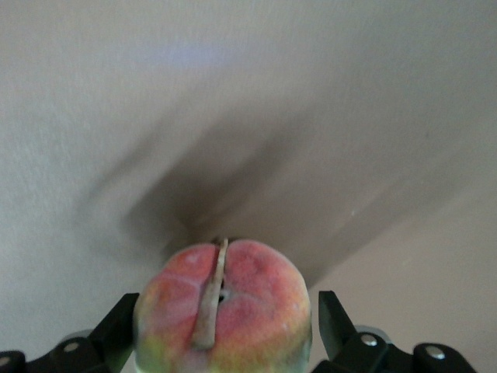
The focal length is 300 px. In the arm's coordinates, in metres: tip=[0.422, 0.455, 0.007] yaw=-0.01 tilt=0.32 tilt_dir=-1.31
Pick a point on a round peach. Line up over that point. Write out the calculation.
Round peach: at (223, 311)
Spot straight below the gripper: (229, 280)
Gap right in the image ~ -0.003 m
Gap up in the image ~ 0.028 m, after correcting for the viewing angle (in raw pixels, the point is below the landing spot)
Image right, in the arm's axes = (cos(yaw), sin(yaw)) = (cos(-0.01), sin(-0.01)) = (1.000, -0.010)
Image up, in the arm's axes = (-sin(yaw), cos(yaw)) = (0.010, 1.000)
Move = gap right * image right + gap up * image up = -0.003 * (1.000, -0.010) + 0.028 * (0.010, 1.000) = (-0.003, 0.028) m
New position = tip + move = (0.422, 0.455) + (-0.003, 0.028) = (0.419, 0.483) m
Distance to move = sqrt((-0.003)**2 + 0.028**2) = 0.028 m
Lined up before the move (within 0.02 m)? 0.028 >= 0.02, so no
